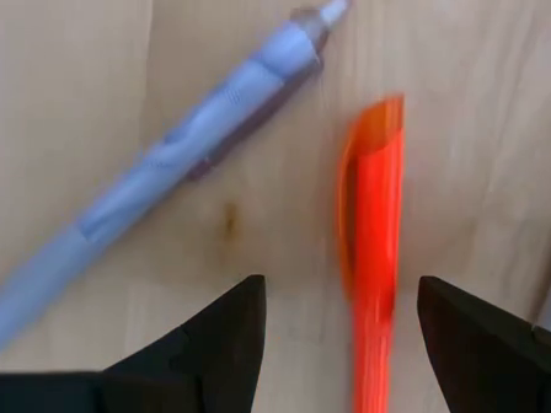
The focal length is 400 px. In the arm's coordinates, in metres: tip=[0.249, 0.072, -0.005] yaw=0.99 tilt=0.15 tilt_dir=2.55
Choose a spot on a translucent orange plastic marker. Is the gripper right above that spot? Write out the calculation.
Translucent orange plastic marker: at (373, 247)
Where the gripper would land: (338, 283)
Gap right in the picture: about 0.008 m
Gap up in the picture: about 0.013 m
Picture right, in the arm's axes = (cos(yaw), sin(yaw)) = (cos(0.99), sin(0.99)) = (0.549, 0.836)
Picture up, in the arm's axes = (-sin(yaw), cos(yaw)) = (-0.836, 0.549)
Move = gap right * picture right + gap up * picture up = 0.008 * (0.549, 0.836) + 0.013 * (-0.836, 0.549) = (-0.006, 0.014) m
Target = tip + move = (0.249, 0.072) + (-0.006, 0.014) = (0.243, 0.086) m
Distance to move = sqrt((-0.006)^2 + 0.014^2) = 0.015 m
Lined up (within 0.02 m)? 0.015 < 0.02, so yes
